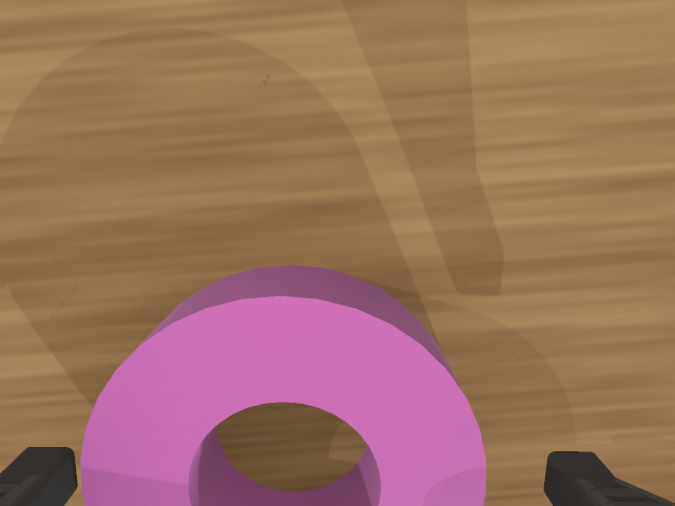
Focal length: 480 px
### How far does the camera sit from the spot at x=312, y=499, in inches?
Its depth is about 3.9 inches.

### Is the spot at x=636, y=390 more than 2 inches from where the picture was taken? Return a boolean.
True

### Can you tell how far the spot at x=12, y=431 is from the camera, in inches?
Depth: 3.9 inches.

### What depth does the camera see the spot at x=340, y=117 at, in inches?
It's about 3.4 inches away.

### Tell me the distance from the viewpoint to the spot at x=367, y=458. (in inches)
Around 3.8 inches.

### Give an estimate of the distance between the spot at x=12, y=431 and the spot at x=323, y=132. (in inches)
Close to 3.4 inches.

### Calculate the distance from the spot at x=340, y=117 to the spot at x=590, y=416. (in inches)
approx 3.1 inches

